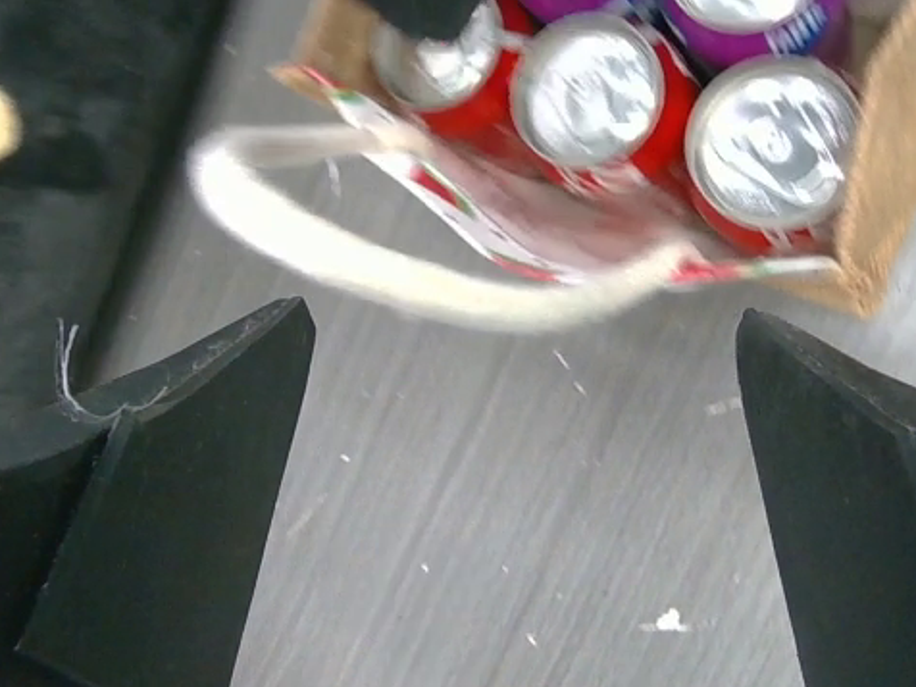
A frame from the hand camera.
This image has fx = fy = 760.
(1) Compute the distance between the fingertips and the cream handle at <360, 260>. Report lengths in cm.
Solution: roughly 3.5 centimeters
